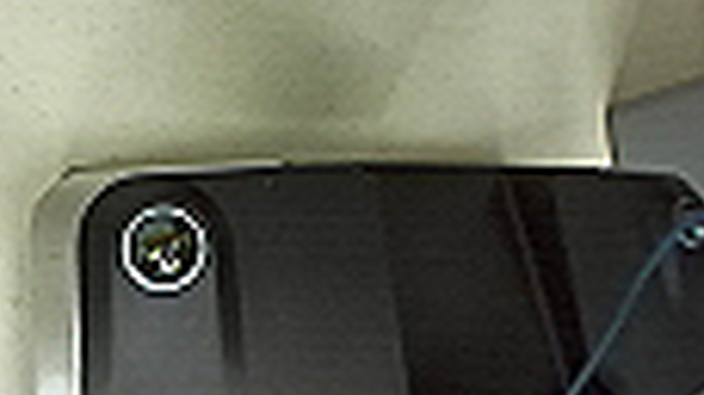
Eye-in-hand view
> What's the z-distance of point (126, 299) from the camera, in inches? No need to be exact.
13
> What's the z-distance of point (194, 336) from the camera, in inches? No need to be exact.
14
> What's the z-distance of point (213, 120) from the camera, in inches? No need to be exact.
27
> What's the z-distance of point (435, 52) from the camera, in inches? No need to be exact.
35
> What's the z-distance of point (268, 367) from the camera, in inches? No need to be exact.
14
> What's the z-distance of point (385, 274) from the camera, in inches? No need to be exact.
17
